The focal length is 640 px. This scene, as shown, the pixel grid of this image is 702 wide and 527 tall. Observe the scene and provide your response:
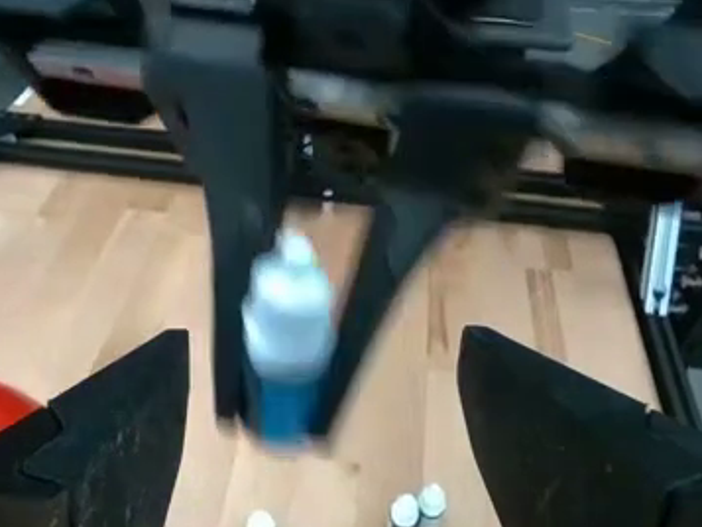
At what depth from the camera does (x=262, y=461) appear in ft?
1.60

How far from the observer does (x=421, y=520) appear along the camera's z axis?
451mm

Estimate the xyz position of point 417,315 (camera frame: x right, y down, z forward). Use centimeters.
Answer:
(6.0, 4.9, 61.0)

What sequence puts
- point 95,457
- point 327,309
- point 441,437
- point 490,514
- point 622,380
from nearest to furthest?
point 95,457
point 327,309
point 490,514
point 441,437
point 622,380

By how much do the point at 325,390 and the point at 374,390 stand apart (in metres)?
0.41

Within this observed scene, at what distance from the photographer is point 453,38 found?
15.7 cm

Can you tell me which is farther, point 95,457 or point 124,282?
point 124,282

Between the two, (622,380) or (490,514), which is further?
(622,380)

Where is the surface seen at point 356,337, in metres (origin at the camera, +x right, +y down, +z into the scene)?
(0.001, 0.016, 0.144)

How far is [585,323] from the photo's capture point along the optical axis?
0.62 metres

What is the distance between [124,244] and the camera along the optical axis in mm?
643

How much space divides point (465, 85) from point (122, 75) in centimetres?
9.2

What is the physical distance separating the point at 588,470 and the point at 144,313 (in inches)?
21.76

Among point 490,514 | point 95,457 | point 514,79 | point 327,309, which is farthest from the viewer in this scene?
point 490,514

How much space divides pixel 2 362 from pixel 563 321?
20.11 inches

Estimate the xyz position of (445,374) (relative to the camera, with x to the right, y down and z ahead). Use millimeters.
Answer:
(79, 95, 563)

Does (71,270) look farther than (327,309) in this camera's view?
Yes

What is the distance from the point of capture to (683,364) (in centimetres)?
59.0

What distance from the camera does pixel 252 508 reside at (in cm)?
46.0

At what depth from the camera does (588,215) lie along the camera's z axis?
2.355ft

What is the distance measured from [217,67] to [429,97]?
49 mm

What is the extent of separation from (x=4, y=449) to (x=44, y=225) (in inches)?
26.26

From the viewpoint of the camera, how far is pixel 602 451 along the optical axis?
0.235ft
